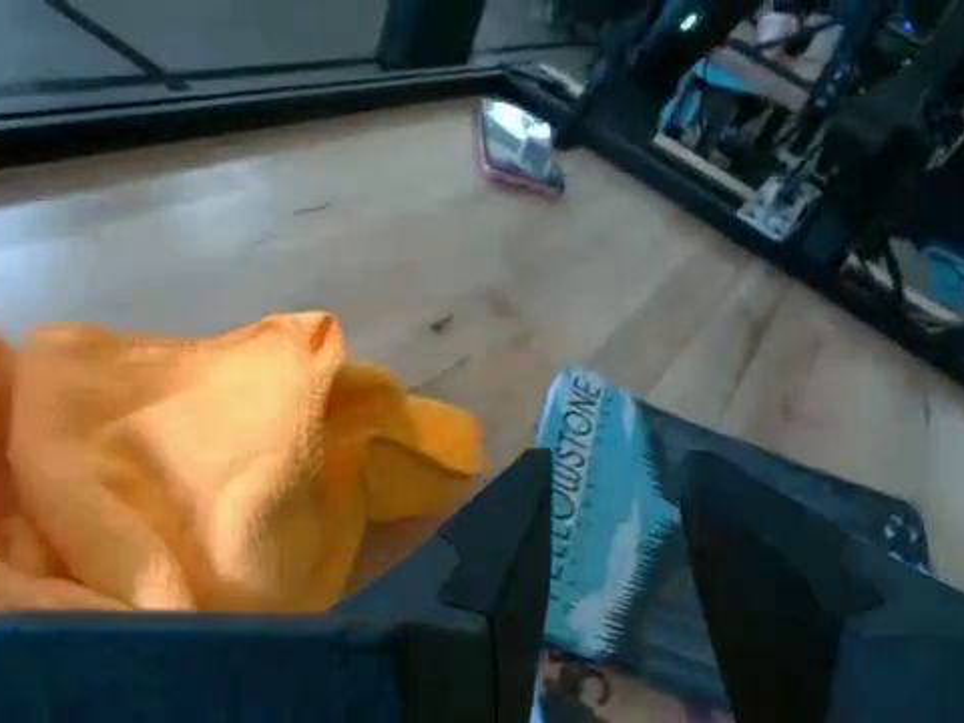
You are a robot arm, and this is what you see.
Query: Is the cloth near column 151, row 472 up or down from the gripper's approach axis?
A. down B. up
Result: A
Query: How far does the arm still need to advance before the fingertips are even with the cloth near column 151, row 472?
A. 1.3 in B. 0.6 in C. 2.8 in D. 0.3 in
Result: C
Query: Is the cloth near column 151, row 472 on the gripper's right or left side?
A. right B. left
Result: B
